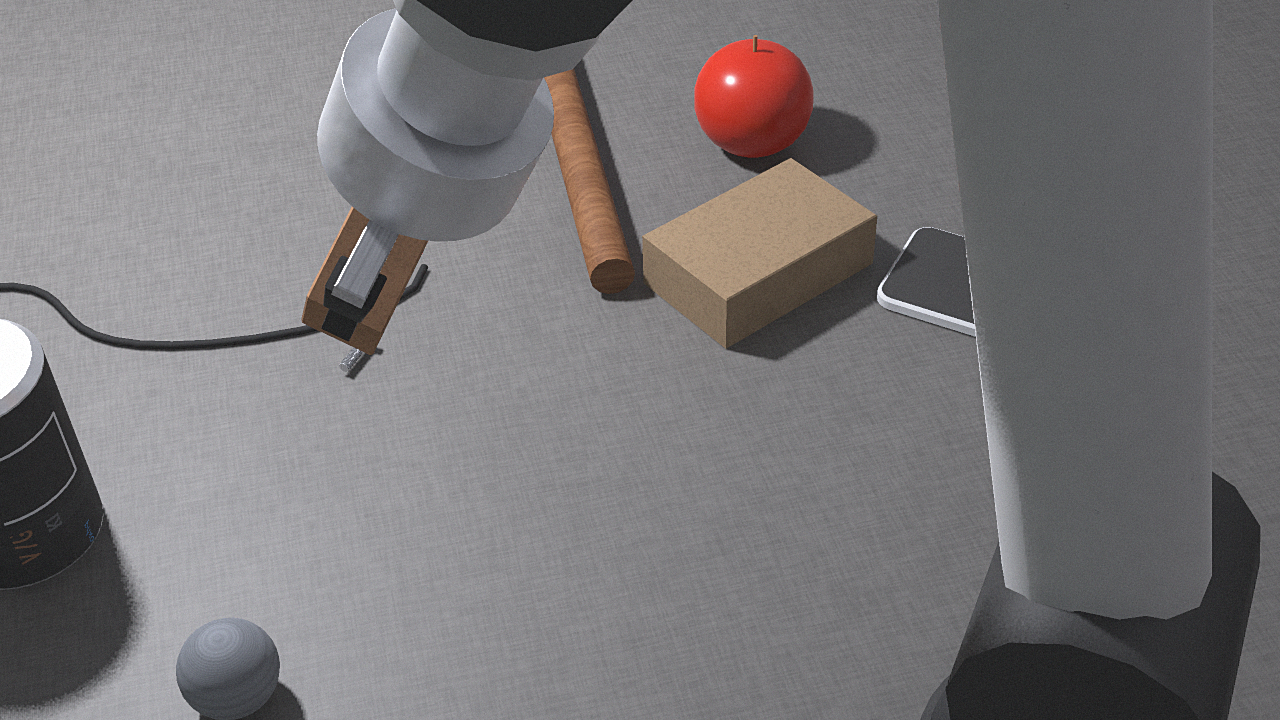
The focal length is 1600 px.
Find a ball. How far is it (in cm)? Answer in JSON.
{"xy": [227, 668], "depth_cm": 65.9}
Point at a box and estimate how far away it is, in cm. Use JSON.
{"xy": [758, 251], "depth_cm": 84.9}
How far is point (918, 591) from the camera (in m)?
0.726
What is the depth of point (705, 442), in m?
0.797
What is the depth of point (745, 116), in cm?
92.5
